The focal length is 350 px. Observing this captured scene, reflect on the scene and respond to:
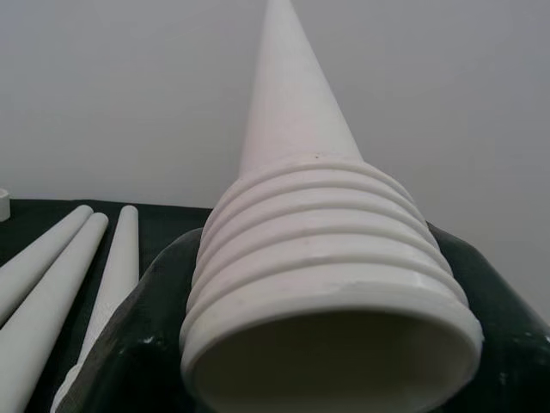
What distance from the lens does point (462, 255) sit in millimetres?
68

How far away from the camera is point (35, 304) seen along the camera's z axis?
0.863ft

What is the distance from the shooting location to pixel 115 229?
0.489 m

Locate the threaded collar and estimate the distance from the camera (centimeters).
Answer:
(319, 250), 5.5 centimeters

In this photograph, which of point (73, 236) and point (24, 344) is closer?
point (24, 344)

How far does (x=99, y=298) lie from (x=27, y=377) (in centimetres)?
7.3

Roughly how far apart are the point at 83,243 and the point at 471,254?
1.396ft

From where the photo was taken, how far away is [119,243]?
40.5 centimetres

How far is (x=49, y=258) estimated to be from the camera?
360 millimetres

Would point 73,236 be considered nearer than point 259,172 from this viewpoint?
No

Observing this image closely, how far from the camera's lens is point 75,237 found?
42.1 cm

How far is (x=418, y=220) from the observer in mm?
66

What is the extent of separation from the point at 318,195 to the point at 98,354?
0.044 metres

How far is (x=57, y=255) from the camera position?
1.240 ft

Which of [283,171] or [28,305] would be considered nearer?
[283,171]

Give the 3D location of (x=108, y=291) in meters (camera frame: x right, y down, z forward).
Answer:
(-0.137, 0.072, 0.283)

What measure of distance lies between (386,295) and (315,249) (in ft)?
0.042

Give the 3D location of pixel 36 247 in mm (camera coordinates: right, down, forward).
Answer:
(-256, 47, 369)
